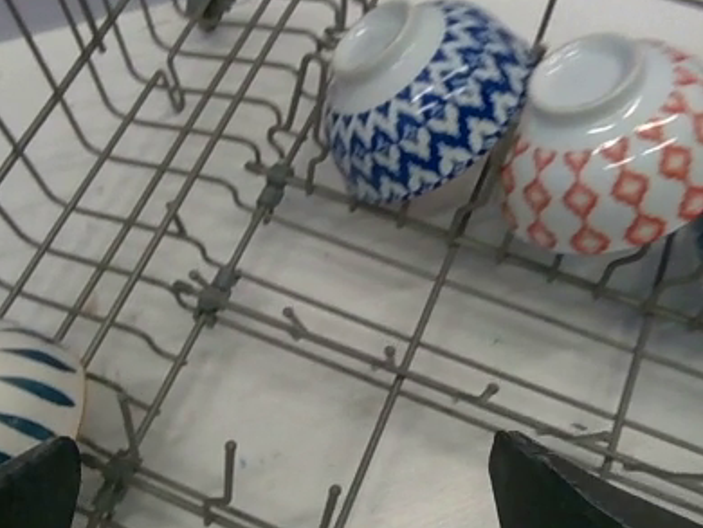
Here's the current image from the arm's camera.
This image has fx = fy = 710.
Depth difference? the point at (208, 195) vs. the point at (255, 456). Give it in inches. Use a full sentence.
The depth gap between the point at (255, 456) and the farther point at (208, 195) is 3.0 inches.
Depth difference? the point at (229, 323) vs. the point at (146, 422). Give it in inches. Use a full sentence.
The depth gap between the point at (146, 422) and the farther point at (229, 323) is 2.0 inches.
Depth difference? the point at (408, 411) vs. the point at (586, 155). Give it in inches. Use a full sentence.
The depth gap between the point at (586, 155) and the farther point at (408, 411) is 2.6 inches.
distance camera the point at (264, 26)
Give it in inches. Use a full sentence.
In camera coordinates, the point at (264, 26) has a depth of 18.8 inches.
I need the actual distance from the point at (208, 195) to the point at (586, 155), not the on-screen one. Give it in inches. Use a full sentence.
The distance from the point at (208, 195) to the point at (586, 155) is 9.1 inches.
